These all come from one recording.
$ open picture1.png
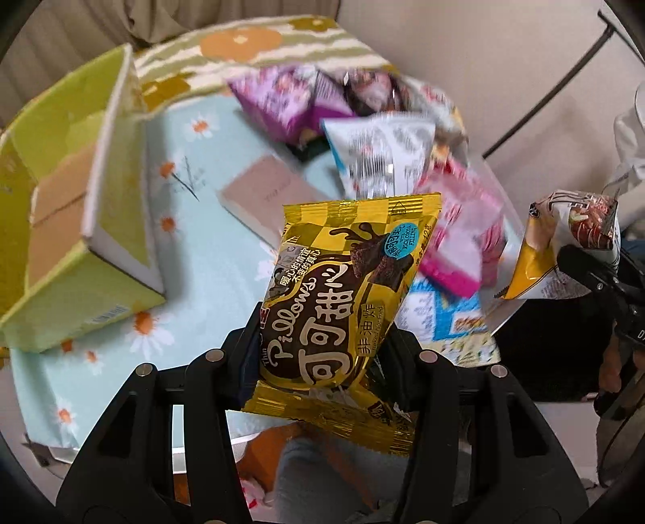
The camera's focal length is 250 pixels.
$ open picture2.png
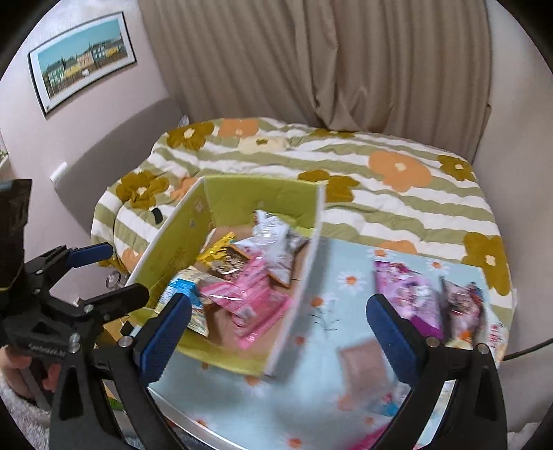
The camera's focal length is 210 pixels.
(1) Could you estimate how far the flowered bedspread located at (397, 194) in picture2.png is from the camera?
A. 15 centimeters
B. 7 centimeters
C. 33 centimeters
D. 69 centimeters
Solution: D. 69 centimeters
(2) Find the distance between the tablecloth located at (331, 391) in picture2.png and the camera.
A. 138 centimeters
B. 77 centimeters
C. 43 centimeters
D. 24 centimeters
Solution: D. 24 centimeters
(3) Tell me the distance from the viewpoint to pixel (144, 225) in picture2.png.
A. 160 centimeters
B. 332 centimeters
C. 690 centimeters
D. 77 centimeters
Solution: D. 77 centimeters
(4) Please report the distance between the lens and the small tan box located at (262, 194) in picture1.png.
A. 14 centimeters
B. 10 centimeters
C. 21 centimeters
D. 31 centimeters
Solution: C. 21 centimeters
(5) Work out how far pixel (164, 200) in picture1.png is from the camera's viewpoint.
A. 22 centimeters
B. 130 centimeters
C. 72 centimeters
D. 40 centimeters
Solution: A. 22 centimeters
